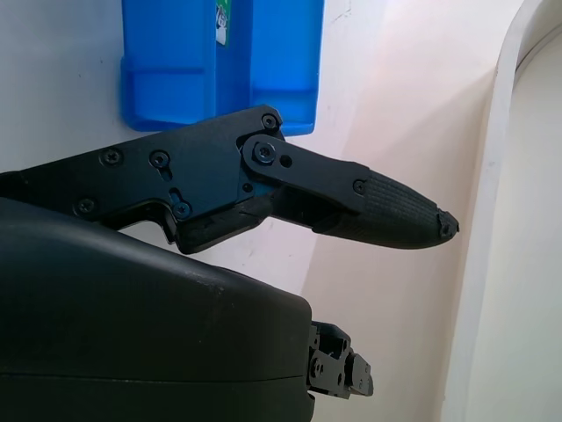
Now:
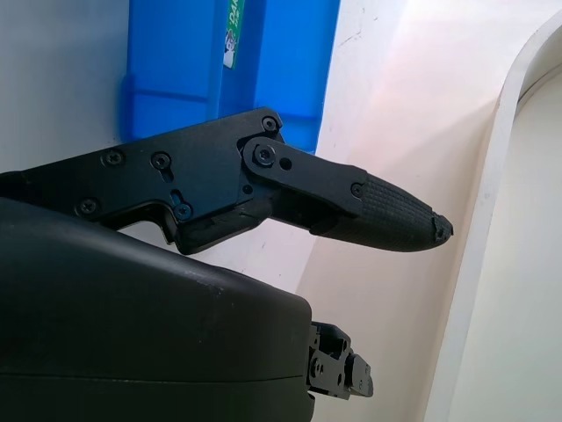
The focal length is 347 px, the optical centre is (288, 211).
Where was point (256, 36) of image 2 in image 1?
[249, 15]
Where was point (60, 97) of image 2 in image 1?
[62, 78]
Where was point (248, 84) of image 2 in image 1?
[244, 64]
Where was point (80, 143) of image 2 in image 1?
[85, 123]
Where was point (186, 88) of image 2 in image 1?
[183, 62]
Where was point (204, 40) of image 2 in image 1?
[197, 12]
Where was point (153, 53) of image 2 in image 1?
[148, 31]
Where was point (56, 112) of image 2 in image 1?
[60, 92]
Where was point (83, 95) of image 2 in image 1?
[85, 76]
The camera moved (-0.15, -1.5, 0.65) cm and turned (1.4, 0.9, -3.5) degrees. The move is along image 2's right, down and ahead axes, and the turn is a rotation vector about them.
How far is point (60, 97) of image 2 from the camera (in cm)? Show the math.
Same point in image 1: (62, 78)
Lens distortion: small
Corrected for the turn = (62, 78) rotated by (-1.4, -0.9, 3.5) degrees = (65, 73)
Parallax in y = 73 - 97 = -24 px
Pixels from centre = 73 - 211 = -138 px
Depth = (focal length * move down - pixels from centre * move ahead) / parallax = (347 * (-1.5) - (-138) * 0.65) / (-24) = (-520.5 - (-89.7)) / (-24) = -430.8 / (-24) = 17.9 cm
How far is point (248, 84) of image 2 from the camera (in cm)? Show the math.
Same point in image 1: (244, 64)
Lens distortion: small
Corrected for the turn = (244, 64) rotated by (-1.4, -0.9, 3.5) degrees = (248, 71)
Parallax in y = 71 - 84 = -13 px
Pixels from centre = 71 - 211 = -140 px
Depth = (focal length * move down - pixels from centre * move ahead) / parallax = (347 * (-1.5) - (-140) * 0.65) / (-13) = (-520.5 - (-91)) / (-13) = -429.5 / (-13) = 33.0 cm
